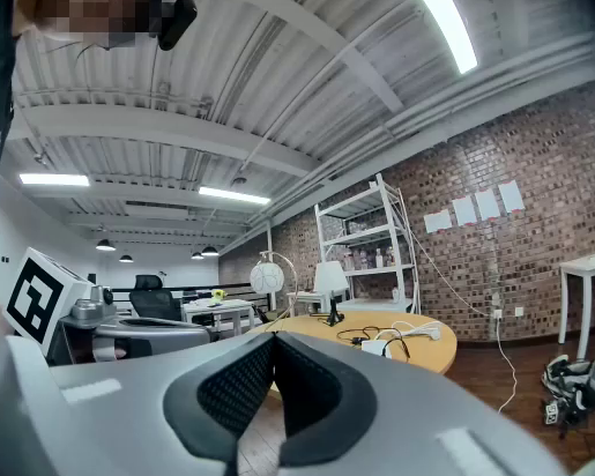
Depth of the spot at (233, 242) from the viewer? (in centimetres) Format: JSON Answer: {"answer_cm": 495}
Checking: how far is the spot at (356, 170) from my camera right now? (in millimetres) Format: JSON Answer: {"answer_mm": 2481}
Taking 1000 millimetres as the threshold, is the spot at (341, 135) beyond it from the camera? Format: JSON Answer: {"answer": true}
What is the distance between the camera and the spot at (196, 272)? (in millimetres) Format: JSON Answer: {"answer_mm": 4612}
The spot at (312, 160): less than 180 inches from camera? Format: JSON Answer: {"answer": true}
